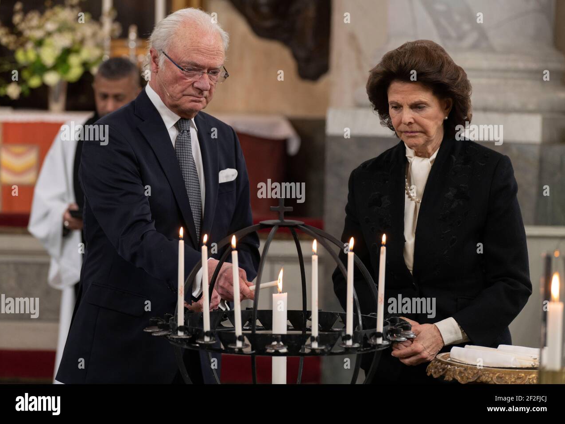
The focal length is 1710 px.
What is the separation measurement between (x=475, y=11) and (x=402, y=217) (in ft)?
14.0

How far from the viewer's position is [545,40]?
975 centimetres

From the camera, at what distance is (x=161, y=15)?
16.7 m

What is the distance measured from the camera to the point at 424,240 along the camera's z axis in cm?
527

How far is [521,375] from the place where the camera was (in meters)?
4.27

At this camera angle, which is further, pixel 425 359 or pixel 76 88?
pixel 76 88

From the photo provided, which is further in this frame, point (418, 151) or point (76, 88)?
point (76, 88)

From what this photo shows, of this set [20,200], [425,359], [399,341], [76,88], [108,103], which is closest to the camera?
[399,341]

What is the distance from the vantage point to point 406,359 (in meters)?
4.81

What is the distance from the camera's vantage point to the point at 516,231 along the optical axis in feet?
16.8

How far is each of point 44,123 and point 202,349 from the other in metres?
10.0

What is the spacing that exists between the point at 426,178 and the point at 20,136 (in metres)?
8.27

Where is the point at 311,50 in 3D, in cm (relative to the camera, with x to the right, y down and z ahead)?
(28, -157, 1666)

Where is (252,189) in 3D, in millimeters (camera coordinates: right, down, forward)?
(-244, -184, 13914)

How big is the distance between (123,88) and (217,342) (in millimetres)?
5842

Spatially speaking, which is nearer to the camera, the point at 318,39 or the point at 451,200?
the point at 451,200

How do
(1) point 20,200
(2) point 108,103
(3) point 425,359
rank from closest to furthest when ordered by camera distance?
(3) point 425,359 → (2) point 108,103 → (1) point 20,200

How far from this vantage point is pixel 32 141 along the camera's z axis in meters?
13.4

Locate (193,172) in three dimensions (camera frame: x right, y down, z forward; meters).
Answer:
(-0.28, -0.13, 5.40)

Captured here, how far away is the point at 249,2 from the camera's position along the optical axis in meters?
16.7

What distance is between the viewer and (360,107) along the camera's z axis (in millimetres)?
10032

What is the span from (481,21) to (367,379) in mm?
5699

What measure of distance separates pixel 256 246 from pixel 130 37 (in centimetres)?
1029
